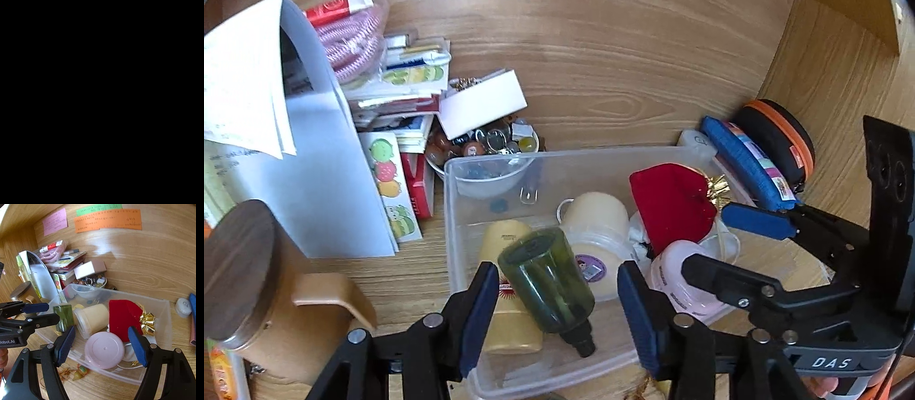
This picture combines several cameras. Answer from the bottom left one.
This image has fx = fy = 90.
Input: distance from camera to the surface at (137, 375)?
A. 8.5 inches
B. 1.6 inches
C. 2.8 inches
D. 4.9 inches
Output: D.
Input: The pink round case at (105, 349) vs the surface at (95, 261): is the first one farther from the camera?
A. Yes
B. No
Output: B.
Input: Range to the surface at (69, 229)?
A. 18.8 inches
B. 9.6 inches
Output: B.
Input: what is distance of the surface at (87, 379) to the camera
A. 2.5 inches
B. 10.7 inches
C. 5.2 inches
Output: C.
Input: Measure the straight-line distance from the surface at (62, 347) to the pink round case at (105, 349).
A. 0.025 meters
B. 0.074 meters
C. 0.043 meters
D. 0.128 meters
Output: B.
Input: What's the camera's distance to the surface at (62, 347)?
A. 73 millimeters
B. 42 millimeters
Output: A.
